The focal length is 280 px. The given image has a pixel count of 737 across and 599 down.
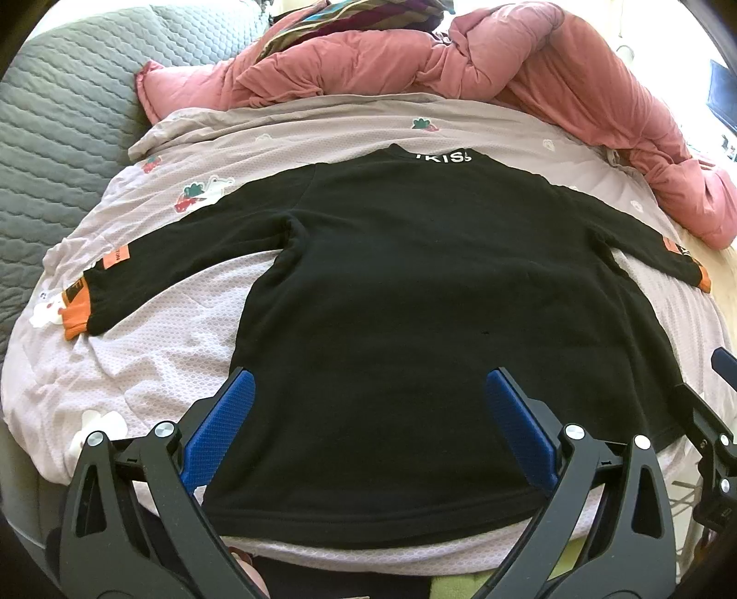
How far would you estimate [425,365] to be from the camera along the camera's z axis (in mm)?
184

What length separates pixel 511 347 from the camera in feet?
0.63

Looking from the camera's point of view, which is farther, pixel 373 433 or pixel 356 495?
pixel 373 433

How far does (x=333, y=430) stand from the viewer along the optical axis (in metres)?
0.15

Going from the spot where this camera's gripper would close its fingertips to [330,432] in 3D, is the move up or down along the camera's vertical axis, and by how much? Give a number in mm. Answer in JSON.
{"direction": "down", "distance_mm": 48}

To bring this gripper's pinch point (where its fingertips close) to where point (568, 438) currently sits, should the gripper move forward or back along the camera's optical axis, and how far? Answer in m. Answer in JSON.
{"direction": "back", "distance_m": 0.072}

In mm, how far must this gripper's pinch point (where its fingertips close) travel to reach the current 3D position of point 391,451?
61

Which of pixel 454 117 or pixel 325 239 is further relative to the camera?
pixel 454 117

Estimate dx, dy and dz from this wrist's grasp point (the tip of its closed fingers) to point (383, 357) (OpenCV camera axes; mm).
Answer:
(10, 8, 56)

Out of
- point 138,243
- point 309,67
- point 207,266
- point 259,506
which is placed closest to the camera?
point 259,506

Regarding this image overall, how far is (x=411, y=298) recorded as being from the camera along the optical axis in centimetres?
21.5

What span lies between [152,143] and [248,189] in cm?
41.7

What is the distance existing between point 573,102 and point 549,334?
0.64 m

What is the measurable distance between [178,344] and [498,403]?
0.763ft

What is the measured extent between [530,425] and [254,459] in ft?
0.49

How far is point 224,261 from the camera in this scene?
0.25 metres

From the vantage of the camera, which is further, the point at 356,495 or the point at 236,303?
the point at 236,303

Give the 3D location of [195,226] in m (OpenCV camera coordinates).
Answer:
(-0.210, -0.082, 0.292)

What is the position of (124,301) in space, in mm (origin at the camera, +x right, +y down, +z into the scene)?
(-261, 8, 220)

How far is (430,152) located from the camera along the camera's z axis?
1.335 feet

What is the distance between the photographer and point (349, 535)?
113mm

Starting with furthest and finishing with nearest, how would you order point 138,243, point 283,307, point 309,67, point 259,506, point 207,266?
point 309,67 > point 138,243 > point 207,266 > point 283,307 > point 259,506

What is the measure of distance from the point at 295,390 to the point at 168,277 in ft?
0.61

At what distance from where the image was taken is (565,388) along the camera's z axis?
16.4 cm

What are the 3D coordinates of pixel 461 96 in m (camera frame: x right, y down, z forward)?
(0.209, -0.445, 0.500)

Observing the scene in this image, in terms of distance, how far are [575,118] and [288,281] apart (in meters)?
0.75

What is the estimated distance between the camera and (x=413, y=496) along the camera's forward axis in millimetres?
128
